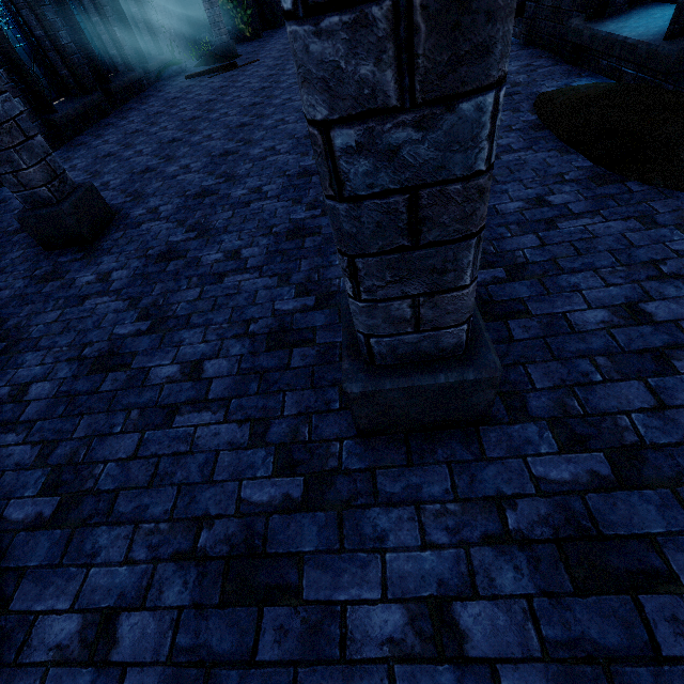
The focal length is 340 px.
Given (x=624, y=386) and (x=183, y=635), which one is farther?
(x=624, y=386)

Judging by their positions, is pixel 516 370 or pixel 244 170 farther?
pixel 244 170

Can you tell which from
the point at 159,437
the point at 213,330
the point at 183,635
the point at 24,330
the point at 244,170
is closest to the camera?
the point at 183,635

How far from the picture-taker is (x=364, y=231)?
1091 millimetres

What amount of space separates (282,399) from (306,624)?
116 centimetres

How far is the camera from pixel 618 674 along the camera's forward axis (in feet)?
3.90

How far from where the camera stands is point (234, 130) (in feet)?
21.8

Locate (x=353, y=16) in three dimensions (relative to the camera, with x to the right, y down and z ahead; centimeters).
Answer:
(2, -68, 72)

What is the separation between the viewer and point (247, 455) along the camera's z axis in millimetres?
2002

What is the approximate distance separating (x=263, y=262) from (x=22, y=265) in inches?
134

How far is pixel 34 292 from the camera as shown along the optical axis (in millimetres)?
3805

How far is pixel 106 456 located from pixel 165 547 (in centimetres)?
80

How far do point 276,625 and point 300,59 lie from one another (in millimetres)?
1987

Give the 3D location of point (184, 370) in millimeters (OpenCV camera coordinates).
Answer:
(-1182, 212, 2564)

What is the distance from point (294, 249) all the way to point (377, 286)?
7.68 ft

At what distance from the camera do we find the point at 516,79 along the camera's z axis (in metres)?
5.59

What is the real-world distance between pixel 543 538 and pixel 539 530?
0.03 m

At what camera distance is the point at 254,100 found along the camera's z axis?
26.4ft

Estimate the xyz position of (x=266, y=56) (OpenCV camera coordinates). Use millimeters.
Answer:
(-2749, -10430, 12477)

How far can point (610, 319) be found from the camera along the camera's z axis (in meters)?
2.17

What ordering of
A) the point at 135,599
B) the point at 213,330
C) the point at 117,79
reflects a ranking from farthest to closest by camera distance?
the point at 117,79, the point at 213,330, the point at 135,599

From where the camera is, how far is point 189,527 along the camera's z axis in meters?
1.79

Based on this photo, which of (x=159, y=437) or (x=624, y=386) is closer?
(x=624, y=386)
